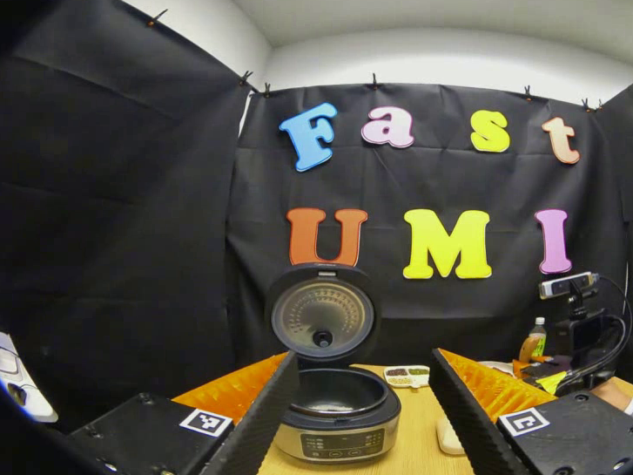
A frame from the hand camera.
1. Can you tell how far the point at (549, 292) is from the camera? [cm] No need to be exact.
The depth is 23cm.
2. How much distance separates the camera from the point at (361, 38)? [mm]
1642mm or so.
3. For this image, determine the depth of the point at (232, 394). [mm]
Roughly 99mm from the viewpoint.
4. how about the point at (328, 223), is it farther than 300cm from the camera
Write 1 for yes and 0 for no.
0
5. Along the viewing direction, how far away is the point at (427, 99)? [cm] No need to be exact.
Roughly 102cm.
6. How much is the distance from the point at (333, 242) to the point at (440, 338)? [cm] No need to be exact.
Around 58cm, point to point.
